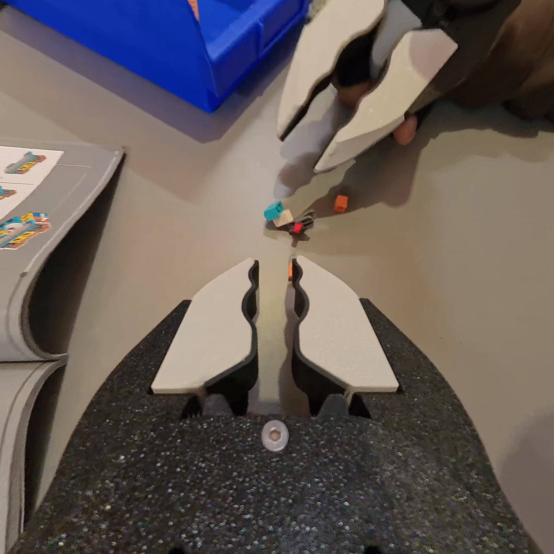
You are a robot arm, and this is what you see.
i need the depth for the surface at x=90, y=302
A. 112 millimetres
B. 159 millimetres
B.
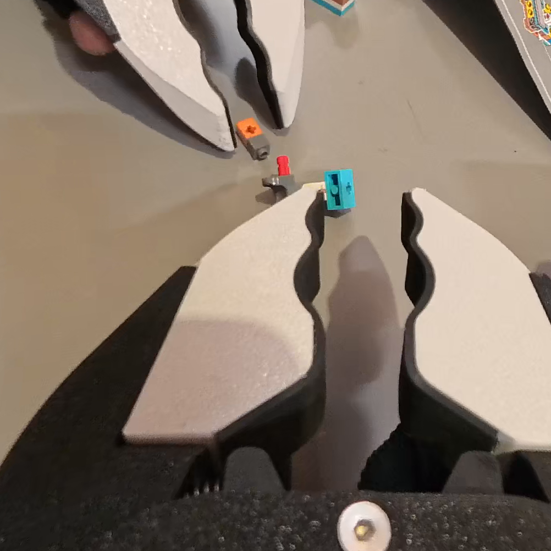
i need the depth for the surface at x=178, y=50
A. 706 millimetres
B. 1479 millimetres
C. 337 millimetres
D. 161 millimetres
D.
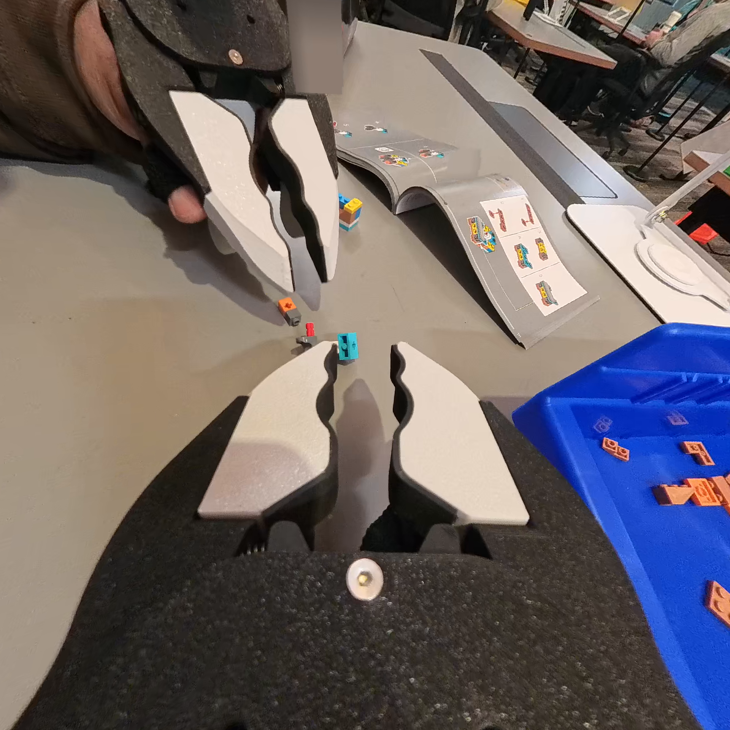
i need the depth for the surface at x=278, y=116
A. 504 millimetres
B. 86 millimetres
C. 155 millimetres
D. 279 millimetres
C.
